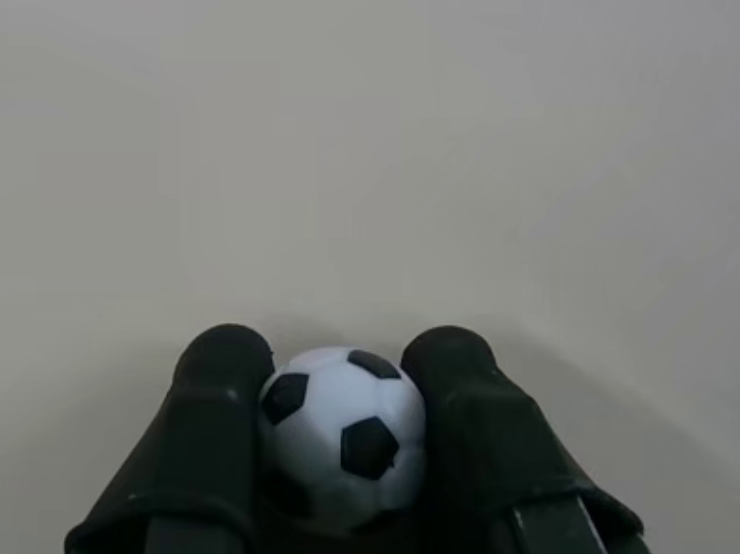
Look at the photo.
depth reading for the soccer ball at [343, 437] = 0.07 m
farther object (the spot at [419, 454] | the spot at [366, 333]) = The spot at [366, 333]
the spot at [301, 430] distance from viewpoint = 0.08 m
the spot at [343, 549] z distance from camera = 0.09 m
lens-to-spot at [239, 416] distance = 0.07 m
